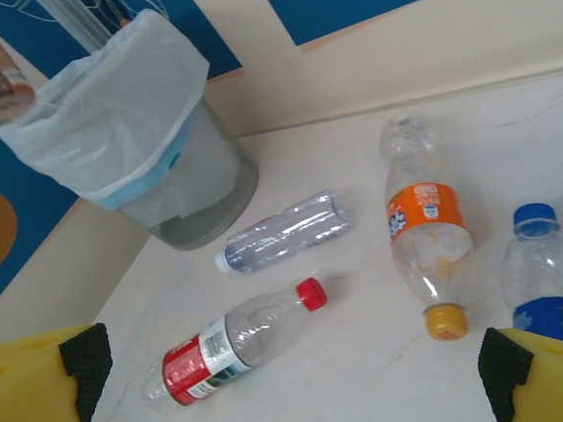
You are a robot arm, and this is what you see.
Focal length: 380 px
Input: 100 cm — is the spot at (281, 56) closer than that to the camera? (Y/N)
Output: Y
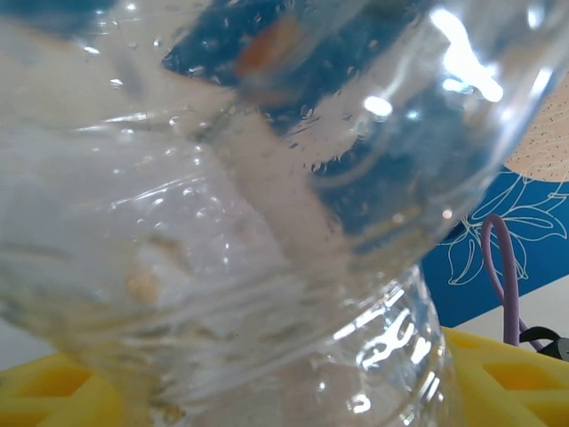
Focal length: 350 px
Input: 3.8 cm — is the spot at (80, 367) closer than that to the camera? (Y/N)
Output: N
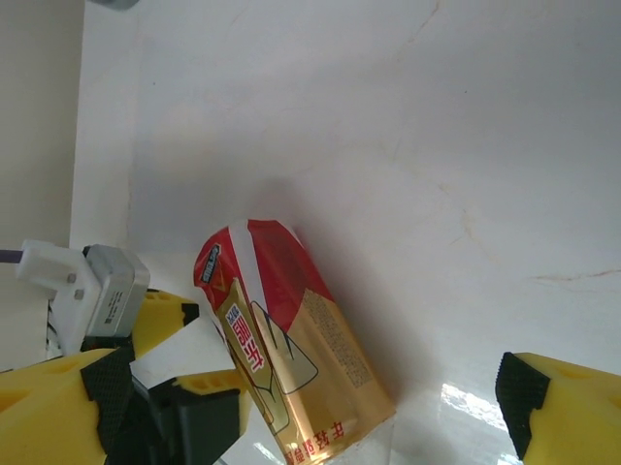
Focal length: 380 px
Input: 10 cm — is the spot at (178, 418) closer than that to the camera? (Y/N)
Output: N
